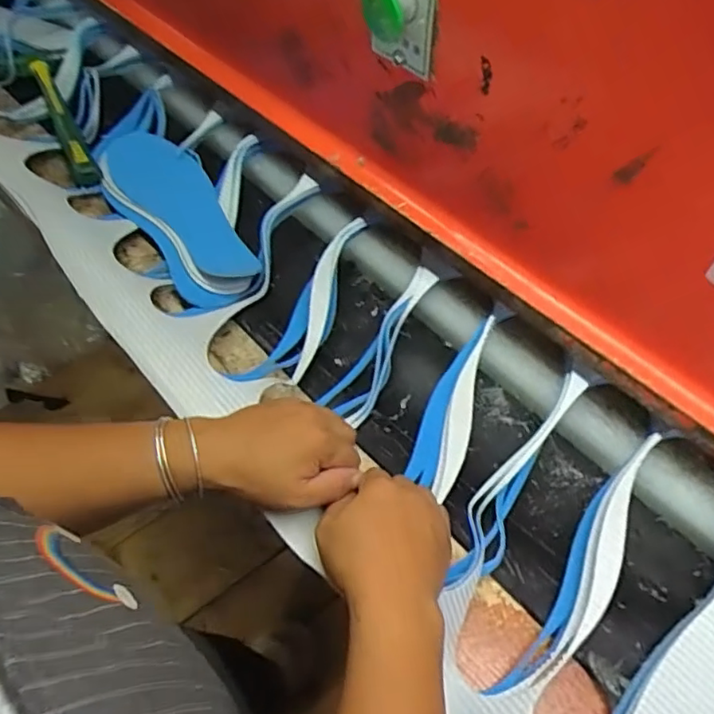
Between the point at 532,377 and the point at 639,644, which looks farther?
the point at 532,377

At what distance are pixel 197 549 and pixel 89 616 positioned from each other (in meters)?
1.198

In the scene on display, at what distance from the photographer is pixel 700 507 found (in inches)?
19.08

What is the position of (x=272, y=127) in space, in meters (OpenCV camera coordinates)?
(-0.090, -0.247, 0.646)

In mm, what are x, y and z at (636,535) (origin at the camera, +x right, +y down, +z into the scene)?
(234, 150, 505)

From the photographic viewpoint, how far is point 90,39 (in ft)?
2.503

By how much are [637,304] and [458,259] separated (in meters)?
0.195

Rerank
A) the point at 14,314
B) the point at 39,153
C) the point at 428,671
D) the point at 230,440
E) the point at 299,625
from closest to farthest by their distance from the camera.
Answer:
the point at 428,671
the point at 230,440
the point at 39,153
the point at 299,625
the point at 14,314

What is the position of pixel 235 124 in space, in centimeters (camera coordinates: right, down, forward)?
(-14.2, -27.2, 70.6)

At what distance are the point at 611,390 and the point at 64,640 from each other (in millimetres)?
464

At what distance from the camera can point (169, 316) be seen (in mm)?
562

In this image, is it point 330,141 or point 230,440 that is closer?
point 230,440

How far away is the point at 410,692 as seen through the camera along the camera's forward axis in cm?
33.0

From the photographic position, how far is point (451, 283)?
611mm

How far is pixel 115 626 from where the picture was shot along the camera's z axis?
27.7 cm

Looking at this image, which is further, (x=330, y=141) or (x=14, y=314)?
(x=14, y=314)

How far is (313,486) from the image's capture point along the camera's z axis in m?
0.431

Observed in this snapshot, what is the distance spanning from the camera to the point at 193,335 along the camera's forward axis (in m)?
0.547

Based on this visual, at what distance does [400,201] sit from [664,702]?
44.7 centimetres

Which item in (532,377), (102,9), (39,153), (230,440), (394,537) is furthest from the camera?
(102,9)

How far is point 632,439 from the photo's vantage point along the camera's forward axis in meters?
0.517

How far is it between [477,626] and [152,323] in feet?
1.231
